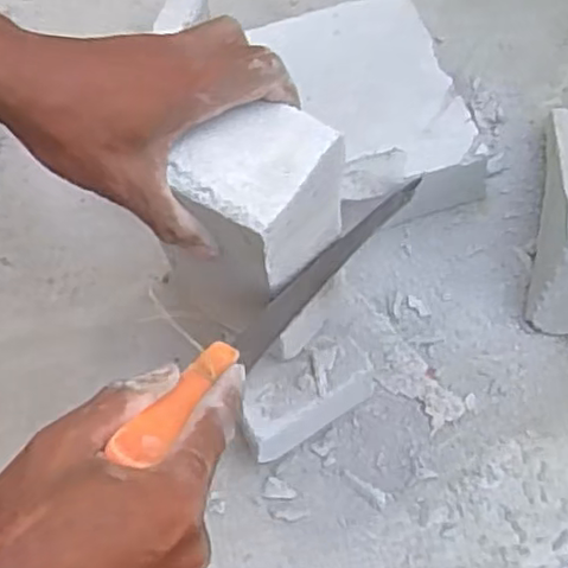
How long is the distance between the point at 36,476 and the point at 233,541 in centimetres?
31.8

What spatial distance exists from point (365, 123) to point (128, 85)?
0.316 metres

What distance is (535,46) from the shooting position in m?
0.790

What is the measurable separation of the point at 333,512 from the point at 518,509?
0.466ft

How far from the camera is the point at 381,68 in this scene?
26.62 inches

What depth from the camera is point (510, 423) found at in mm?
608

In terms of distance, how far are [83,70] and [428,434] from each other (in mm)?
387

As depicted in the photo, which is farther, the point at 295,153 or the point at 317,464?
the point at 317,464

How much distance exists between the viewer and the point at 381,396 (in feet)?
2.019

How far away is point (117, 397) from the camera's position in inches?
12.42

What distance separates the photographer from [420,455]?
59.7 centimetres

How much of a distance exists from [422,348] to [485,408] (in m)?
0.070

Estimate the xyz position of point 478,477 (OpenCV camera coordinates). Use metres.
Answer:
(0.152, 0.151, 0.591)

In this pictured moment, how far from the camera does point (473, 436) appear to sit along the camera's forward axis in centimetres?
60.4

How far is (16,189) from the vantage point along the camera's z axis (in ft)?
2.357

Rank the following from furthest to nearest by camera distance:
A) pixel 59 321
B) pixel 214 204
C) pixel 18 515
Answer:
1. pixel 59 321
2. pixel 214 204
3. pixel 18 515

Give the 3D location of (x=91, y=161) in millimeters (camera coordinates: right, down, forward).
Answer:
(-95, -60, 377)

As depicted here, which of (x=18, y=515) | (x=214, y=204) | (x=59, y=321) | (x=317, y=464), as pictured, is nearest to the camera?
(x=18, y=515)

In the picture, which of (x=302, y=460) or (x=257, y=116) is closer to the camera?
(x=257, y=116)

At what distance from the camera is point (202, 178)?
0.393m

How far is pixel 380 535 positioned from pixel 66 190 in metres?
0.420

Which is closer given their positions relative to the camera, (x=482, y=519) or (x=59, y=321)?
(x=482, y=519)

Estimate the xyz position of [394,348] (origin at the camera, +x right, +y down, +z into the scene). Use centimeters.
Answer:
(9.2, 5.4, 63.5)
